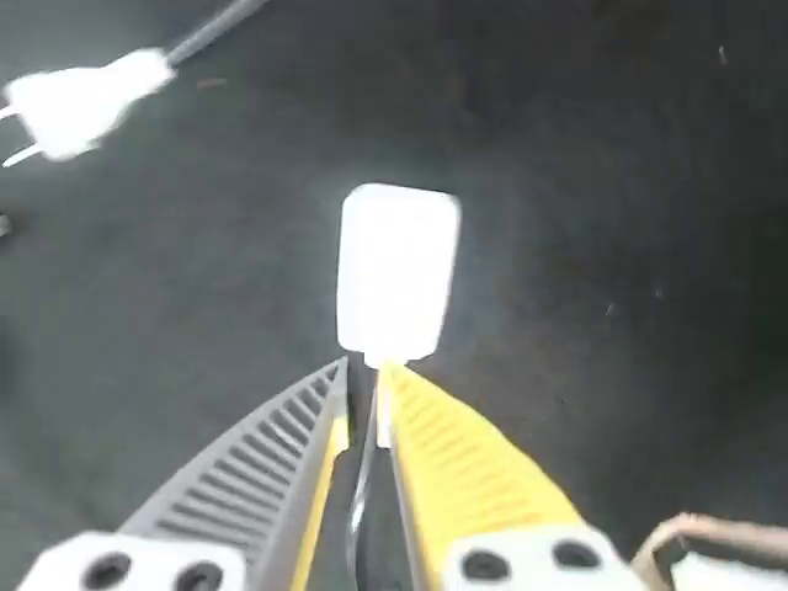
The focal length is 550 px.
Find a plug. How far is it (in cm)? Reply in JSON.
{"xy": [69, 107], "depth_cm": 16.8}
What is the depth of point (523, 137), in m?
0.174
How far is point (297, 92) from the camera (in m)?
0.166
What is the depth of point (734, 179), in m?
0.171
